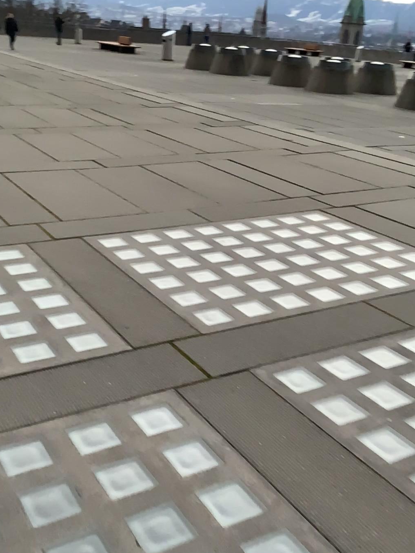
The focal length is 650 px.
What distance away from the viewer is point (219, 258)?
4.45m

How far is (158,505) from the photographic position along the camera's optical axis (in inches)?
84.2

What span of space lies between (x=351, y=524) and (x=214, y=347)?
1.28m

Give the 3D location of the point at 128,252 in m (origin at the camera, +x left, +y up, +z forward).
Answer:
(0.54, 0.16, 4.43)

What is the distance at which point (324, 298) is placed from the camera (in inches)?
154

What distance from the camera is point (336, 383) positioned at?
2.99 meters

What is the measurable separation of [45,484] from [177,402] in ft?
2.38

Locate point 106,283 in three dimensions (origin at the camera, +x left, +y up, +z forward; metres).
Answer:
(0.60, -0.04, 3.90)

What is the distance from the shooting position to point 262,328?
347 centimetres

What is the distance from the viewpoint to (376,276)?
169 inches

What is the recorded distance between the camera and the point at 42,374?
2.88m

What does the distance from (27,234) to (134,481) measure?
2782 mm

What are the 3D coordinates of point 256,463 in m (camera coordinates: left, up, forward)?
(-0.18, -0.69, 2.38)

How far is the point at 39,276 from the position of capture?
12.8ft

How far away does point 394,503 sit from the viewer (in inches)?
88.0

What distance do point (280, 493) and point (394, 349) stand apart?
1385 millimetres
